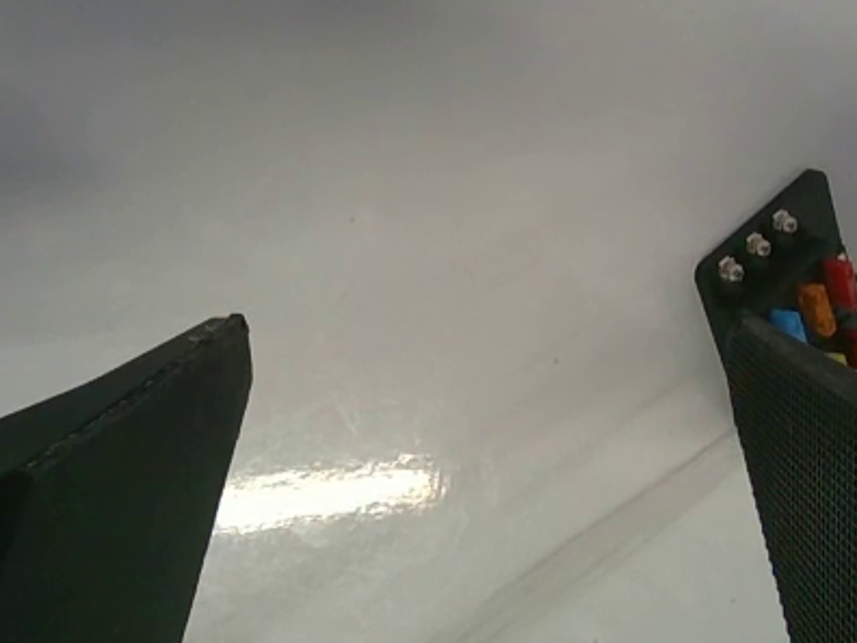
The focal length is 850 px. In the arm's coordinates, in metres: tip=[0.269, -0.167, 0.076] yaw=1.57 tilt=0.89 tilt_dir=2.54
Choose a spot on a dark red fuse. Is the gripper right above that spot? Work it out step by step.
Dark red fuse: at (840, 276)
Spot straight below the gripper: (298, 256)
Error right in the image ≈ 0.183 m
Error up in the image ≈ -0.025 m
Image right, in the arm's axes = (cos(yaw), sin(yaw)) = (cos(1.57), sin(1.57)) = (0.001, 1.000)
Image up, in the arm's axes = (-sin(yaw), cos(yaw)) = (-1.000, 0.001)
Move = error right · image right + error up · image up = 0.183 · (0.001, 1.000) + (-0.025) · (-1.000, 0.001) = (0.025, 0.183) m
Target = tip + move = (0.269, -0.167) + (0.025, 0.183) = (0.294, 0.016) m
Length of the move = √(0.025² + 0.183²) = 0.185 m
Lined up (within 0.02 m)? 0.185 ≥ 0.02, so no
